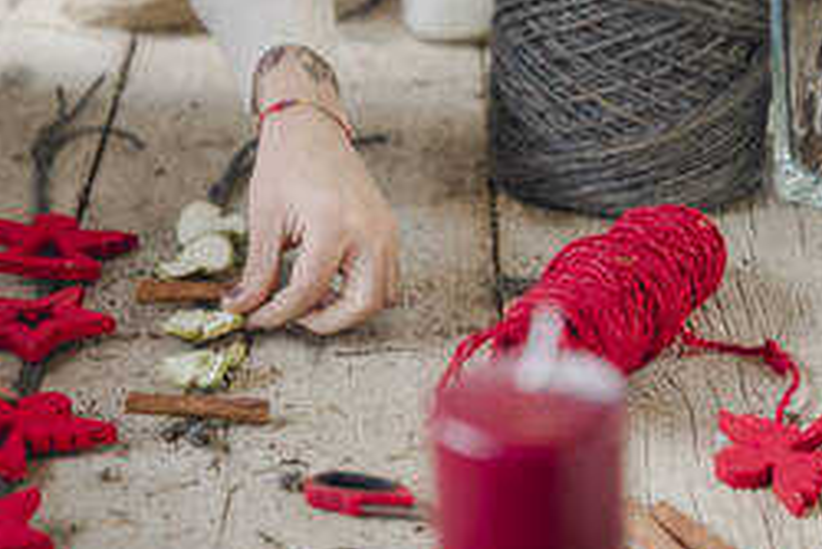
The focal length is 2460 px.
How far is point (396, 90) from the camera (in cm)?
166.3
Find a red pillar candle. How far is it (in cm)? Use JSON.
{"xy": [534, 530], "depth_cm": 92.4}
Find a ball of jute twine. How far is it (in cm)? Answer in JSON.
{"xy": [629, 18], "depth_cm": 140.8}
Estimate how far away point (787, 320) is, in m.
1.348
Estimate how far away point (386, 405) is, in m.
1.268
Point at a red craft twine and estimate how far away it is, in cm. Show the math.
Position in the image: (629, 297)
Endpoints: (458, 346), (718, 287)
Span in pixels = √((718 - 458)² + (346 - 287)²) = 267 px
True span ≈ 14.0 cm
Depth = focal length · true span / span in pixels = 2460 · 14.0 / 267 = 129.0 cm
